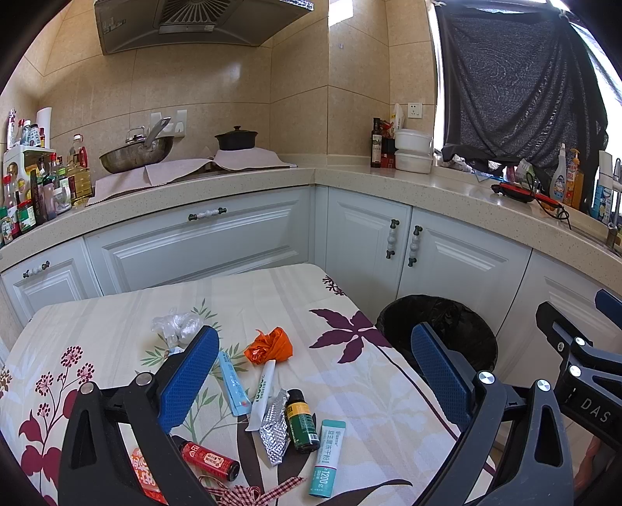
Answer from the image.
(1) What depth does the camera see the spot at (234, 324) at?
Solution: ~34.3 cm.
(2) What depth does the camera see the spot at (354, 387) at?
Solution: ~24.7 cm.
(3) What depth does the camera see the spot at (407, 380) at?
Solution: ~24.9 cm.
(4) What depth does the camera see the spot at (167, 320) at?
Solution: ~27.5 cm.
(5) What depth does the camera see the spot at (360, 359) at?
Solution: ~28.5 cm.
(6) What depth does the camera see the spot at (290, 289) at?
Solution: ~43.7 cm.
